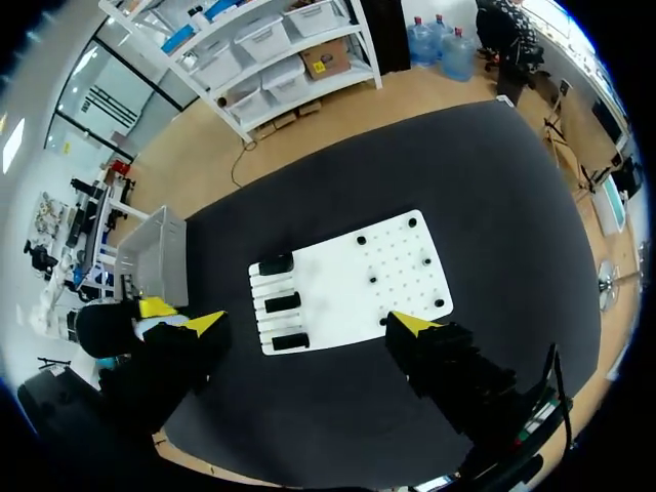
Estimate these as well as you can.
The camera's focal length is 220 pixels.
sensor-to-pixel (458, 158) distance: 0.295 metres
more distant of pixel (362, 128) / pixel (390, 239): pixel (362, 128)
est. distance pixel (458, 158) to pixel (362, 128): 1.155 metres
pixel (261, 270) camera depth: 0.331 metres
measured depth of pixel (252, 163): 1.534 metres
pixel (458, 98)/pixel (337, 255) closer to camera: pixel (337, 255)
